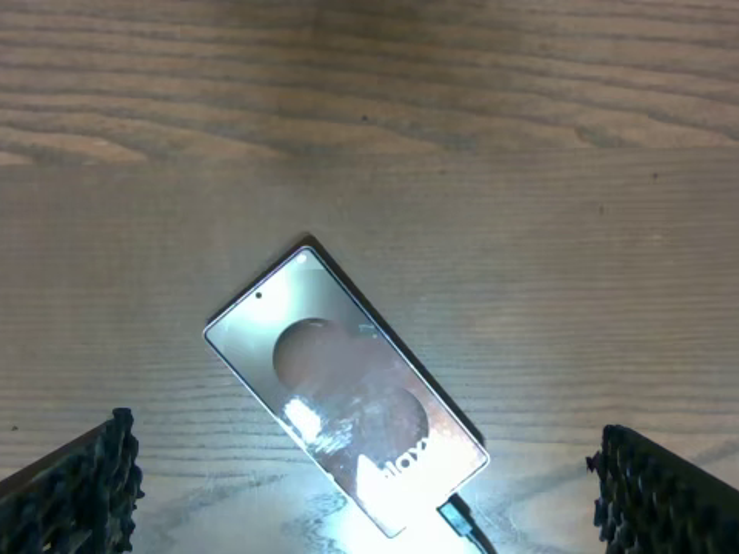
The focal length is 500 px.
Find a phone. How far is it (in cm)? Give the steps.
Position in the image: (304, 343)
Edge pixels: (254, 282), (445, 501)
Apparent size = sqrt((445 - 254)^2 + (501 - 282)^2) = 291 px
Actual size ≈ 16.3 cm
Distance from the camera = focal length * actual size / apparent size = 500 * 16.3 / 291 = 28.0 cm
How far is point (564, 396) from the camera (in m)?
0.297
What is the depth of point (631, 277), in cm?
29.5
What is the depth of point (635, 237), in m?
0.293
